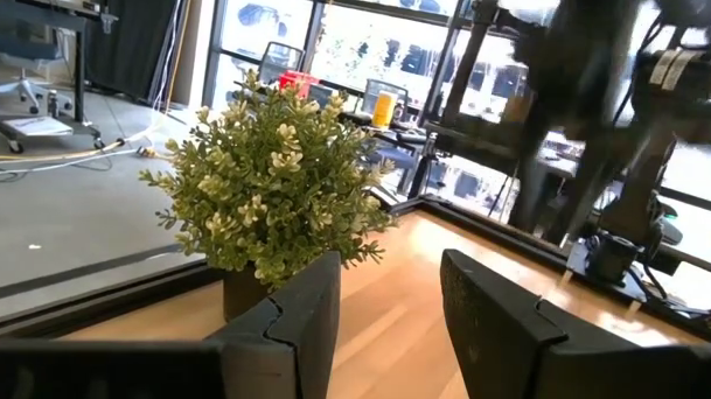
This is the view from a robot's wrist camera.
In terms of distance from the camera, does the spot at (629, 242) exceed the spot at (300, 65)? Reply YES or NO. NO.
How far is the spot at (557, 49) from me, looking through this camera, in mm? 251 millimeters or so.
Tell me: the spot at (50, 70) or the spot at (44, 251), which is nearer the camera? It's the spot at (44, 251).
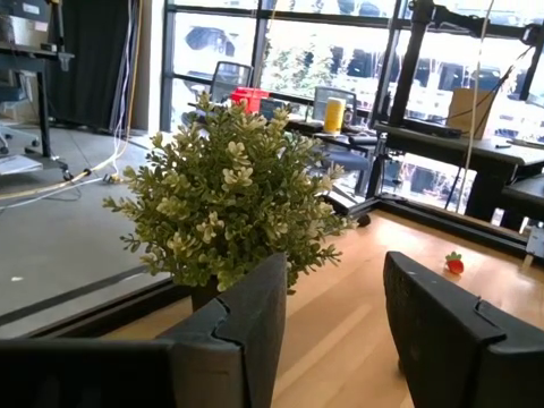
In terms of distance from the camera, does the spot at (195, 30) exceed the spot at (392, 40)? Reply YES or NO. YES.
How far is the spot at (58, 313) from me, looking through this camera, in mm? 1382 millimeters or so.
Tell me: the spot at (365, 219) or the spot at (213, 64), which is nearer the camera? It's the spot at (365, 219).
